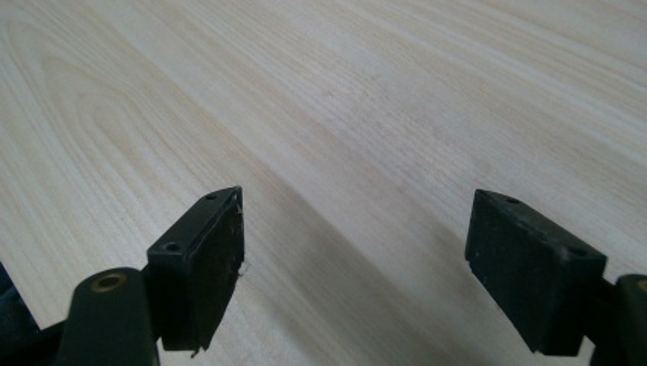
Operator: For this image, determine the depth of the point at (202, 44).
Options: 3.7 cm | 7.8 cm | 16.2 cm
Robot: 16.2 cm
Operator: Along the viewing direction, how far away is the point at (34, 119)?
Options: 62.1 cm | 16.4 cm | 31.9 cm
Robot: 16.4 cm
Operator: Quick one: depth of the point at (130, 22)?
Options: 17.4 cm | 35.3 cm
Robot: 17.4 cm
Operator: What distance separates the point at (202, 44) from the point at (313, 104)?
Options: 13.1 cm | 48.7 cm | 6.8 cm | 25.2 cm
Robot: 6.8 cm
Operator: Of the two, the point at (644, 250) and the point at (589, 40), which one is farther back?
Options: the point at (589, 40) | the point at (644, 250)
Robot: the point at (589, 40)
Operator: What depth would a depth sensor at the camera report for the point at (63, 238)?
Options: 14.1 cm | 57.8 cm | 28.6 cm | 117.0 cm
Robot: 14.1 cm
